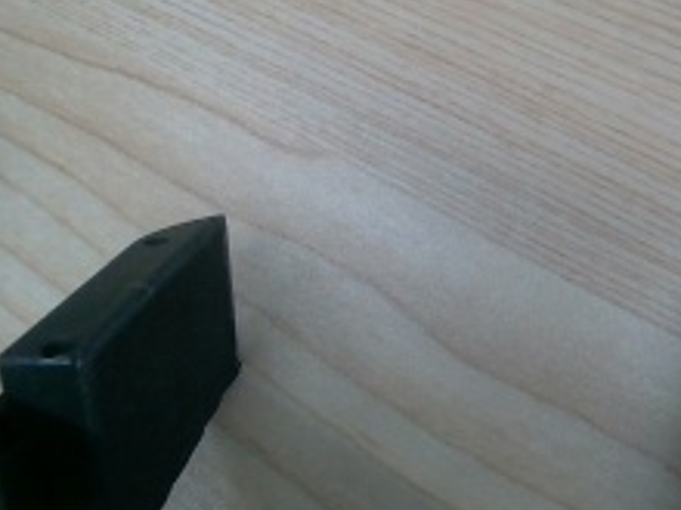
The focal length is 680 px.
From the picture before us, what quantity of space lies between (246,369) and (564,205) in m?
0.058

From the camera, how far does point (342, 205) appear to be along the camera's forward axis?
115 mm

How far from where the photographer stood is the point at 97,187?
0.402ft

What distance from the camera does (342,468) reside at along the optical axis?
97 millimetres

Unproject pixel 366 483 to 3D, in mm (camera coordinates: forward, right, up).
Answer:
(96, 4, -32)

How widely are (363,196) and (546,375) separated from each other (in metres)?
0.042

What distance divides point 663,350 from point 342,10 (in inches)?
3.47

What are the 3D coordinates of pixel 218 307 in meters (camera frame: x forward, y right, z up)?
(0.087, -0.015, -0.007)

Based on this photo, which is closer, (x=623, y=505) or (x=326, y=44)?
(x=623, y=505)

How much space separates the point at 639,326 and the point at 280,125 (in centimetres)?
7.1

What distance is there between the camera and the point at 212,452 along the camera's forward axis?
101 millimetres

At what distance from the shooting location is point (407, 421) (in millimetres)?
98

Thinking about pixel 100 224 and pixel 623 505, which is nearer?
pixel 623 505

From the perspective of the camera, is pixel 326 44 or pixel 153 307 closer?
pixel 153 307

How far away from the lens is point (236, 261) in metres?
0.113

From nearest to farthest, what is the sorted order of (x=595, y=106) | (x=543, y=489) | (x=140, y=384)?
(x=140, y=384) < (x=543, y=489) < (x=595, y=106)

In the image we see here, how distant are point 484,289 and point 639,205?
0.031 meters

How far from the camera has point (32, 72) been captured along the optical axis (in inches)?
5.35

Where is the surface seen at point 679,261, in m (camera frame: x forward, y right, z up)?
(0.103, 0.055, -0.001)

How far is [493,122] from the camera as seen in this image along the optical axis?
0.118m

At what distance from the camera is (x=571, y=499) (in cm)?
9.1

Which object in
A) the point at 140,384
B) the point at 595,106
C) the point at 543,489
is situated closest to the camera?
the point at 140,384

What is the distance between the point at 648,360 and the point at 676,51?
6.3 cm
